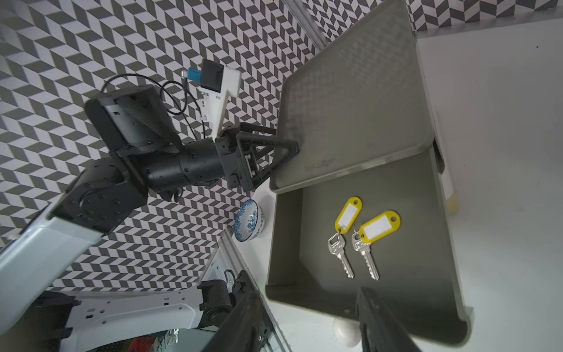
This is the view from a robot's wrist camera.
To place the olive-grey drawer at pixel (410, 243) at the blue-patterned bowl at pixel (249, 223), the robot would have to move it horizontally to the left in the image.
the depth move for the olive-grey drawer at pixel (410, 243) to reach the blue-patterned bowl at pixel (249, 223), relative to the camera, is farther
